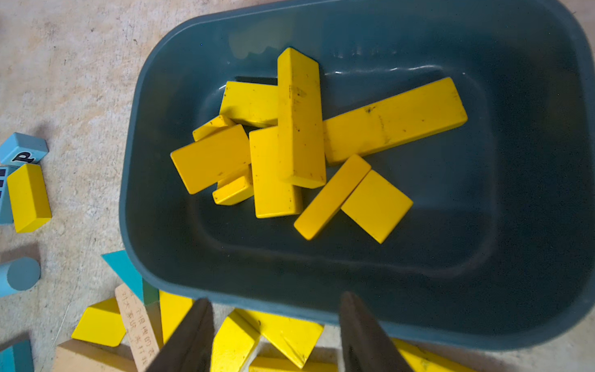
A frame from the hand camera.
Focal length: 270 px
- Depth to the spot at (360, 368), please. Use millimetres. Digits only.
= 79
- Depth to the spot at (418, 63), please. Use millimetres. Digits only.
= 197
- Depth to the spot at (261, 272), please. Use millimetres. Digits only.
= 184
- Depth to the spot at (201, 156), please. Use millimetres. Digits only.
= 179
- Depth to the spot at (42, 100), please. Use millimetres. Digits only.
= 283
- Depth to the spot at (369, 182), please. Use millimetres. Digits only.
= 172
